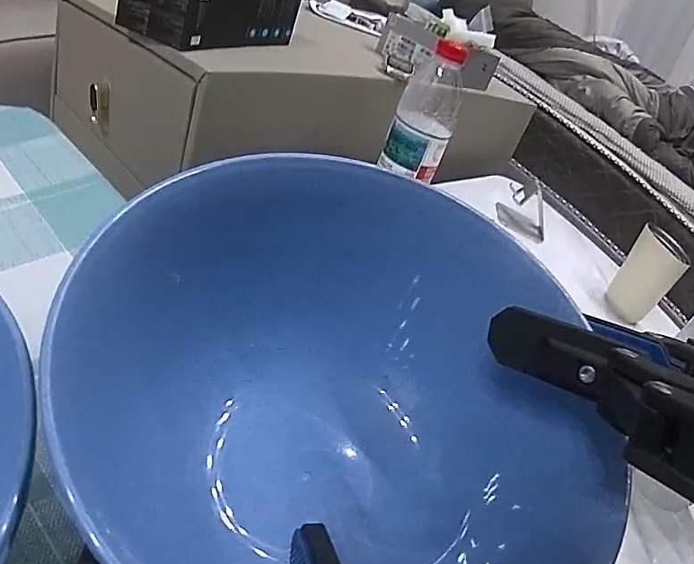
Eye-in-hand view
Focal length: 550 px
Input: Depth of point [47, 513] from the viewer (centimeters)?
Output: 18.5 cm, roughly.
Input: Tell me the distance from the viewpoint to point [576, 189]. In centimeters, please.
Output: It's roughly 134.5 cm from the lens.
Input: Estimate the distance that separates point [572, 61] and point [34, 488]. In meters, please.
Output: That's roughly 1.705 m.
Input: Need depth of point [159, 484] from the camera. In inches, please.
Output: 5.6 in.
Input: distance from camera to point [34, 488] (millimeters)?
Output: I'd say 193 mm.
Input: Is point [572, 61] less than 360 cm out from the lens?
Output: yes
